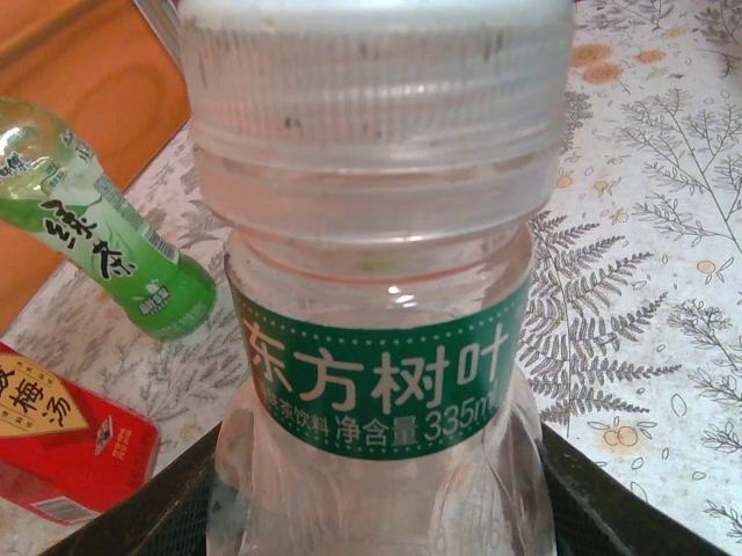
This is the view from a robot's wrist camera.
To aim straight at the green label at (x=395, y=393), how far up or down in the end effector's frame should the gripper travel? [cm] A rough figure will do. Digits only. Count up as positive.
2
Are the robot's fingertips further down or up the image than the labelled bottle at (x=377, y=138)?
down
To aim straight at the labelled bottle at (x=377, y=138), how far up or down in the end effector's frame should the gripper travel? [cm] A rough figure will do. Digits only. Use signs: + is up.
6
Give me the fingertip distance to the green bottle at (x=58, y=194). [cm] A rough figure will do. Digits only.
26
